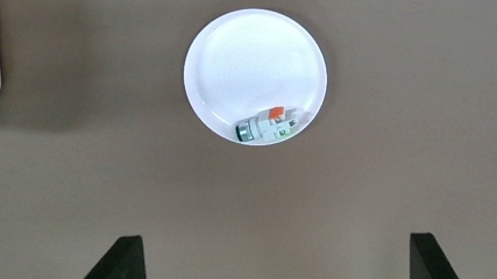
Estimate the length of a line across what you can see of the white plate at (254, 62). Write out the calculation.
Actual size ≈ 18.3 cm
Edges: (184, 77), (326, 77)
Apparent size = 326 - 184 = 142 px
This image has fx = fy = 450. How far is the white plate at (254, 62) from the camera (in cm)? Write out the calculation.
Depth = focal length × actual size / apparent size = 450 × 18.3 / 142 = 58.0 cm
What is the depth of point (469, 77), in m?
0.59
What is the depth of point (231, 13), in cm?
55.5
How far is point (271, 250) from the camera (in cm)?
67.5
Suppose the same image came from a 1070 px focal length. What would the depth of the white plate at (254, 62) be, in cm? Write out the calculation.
Depth = focal length × actual size / apparent size = 1070 × 18.3 / 142 = 137.9 cm
